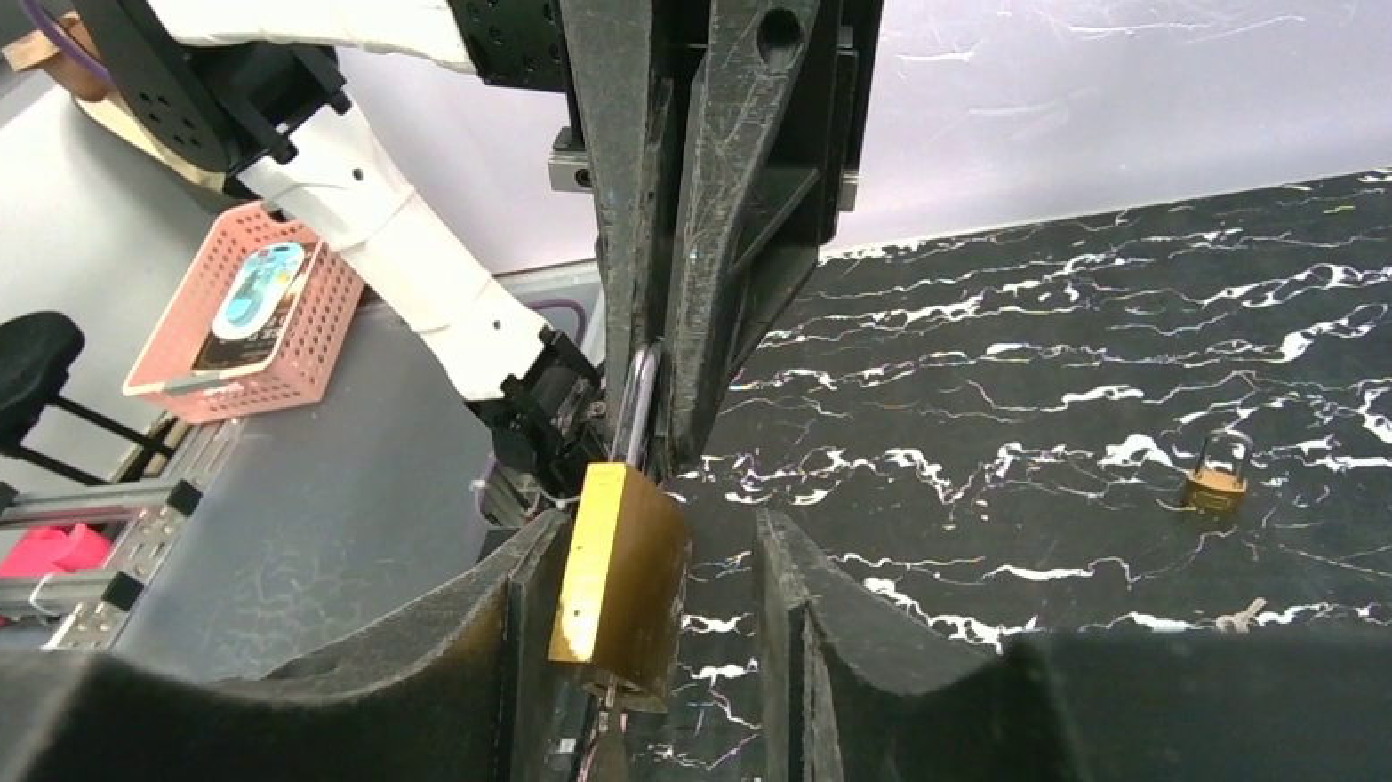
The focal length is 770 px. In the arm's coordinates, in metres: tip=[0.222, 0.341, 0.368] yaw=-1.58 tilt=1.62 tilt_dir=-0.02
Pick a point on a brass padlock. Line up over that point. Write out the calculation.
Brass padlock: pixel (617, 622)
Where the gripper would land: (659, 525)
Gap right in the image ≈ 0.001 m
Gap up in the image ≈ -0.032 m
Image right, in the arm's axes = (cos(yaw), sin(yaw)) = (cos(-1.58), sin(-1.58)) = (-0.009, -1.000)
Image up, in the arm's axes = (-sin(yaw), cos(yaw)) = (1.000, -0.009)
Move = gap right · image right + gap up · image up = 0.001 · (-0.009, -1.000) + (-0.032) · (1.000, -0.009) = (-0.032, -0.001) m
Target = tip + move = (0.222, 0.341) + (-0.032, -0.001) = (0.190, 0.340) m
Distance to move = √((-0.032)² + (-0.001)²) = 0.032 m
Lined up before the move (within 0.02 m)? 0.032 ≥ 0.02, so no
